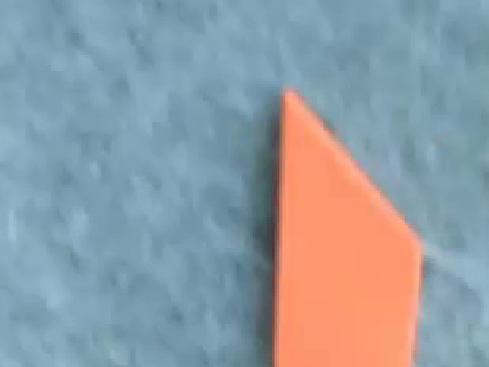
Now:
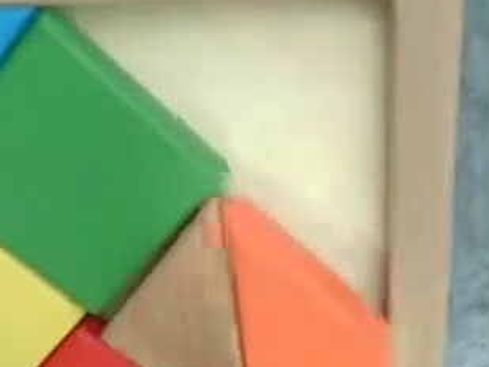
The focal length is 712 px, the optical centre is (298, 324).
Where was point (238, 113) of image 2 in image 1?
out of view
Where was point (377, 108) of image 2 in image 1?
out of view
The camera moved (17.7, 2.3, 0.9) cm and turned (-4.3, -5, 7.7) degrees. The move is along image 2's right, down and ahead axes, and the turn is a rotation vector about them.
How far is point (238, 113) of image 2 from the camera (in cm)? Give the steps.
Same point in image 1: out of view, so can't triangulate
Depth ≈ 11.2 cm
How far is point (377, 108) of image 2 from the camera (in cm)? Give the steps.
Same point in image 1: out of view, so can't triangulate
Depth ≈ 11.1 cm
